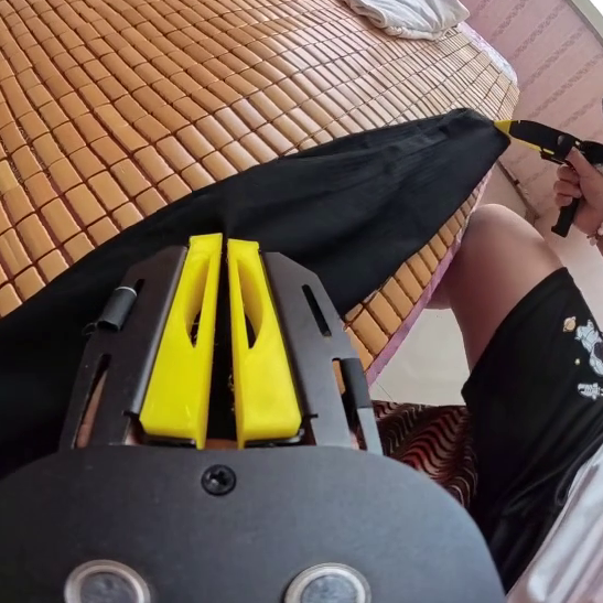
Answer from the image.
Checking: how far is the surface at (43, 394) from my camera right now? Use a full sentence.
The distance between the lens and the surface at (43, 394) is 17.2 cm.

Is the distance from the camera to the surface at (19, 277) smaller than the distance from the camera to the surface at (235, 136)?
yes

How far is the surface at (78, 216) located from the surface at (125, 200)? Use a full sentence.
The vector from the surface at (78, 216) to the surface at (125, 200) has a length of 4.4 cm.

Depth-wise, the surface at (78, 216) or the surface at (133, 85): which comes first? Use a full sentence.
Comparing how far the surface at (78, 216) and the surface at (133, 85) are from the camera, the nearer is the surface at (78, 216).

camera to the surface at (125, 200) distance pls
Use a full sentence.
Measured from the camera, the surface at (125, 200) is 22.7 cm away.

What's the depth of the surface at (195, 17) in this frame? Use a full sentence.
As far as I can tell, the surface at (195, 17) is 30.1 cm from the camera.

